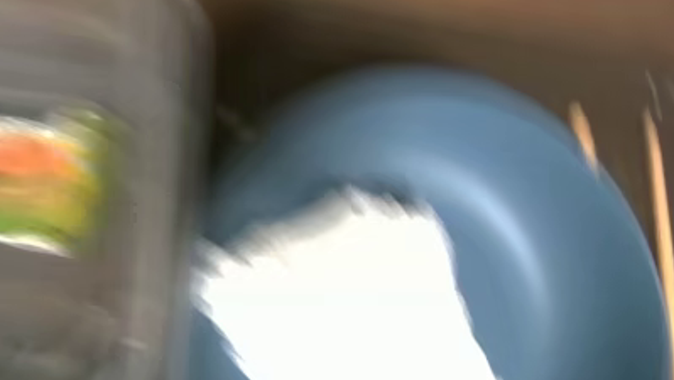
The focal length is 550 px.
<question>Tell me the distance from the camera to the point at <512, 132>. Measure in inches.</question>
<answer>9.4 inches</answer>
<question>Give me the range from the camera to the point at <592, 173>. Measure in inches.</question>
<answer>9.4 inches</answer>
<question>depth of the point at <539, 203>
Measure in inches.</question>
<answer>10.0 inches</answer>
<question>Estimate the true distance between the point at <592, 173> and the point at <512, 132>. Measure in inches.</question>
<answer>1.4 inches</answer>
<question>i need the depth for the point at <86, 358>
Measure in inches.</question>
<answer>7.9 inches</answer>
<question>How far away from the viewer does the point at <186, 54> sit? Measure in inches.</question>
<answer>9.5 inches</answer>
<question>distance from camera to the point at <288, 277>? Measure in inches.</question>
<answer>8.8 inches</answer>
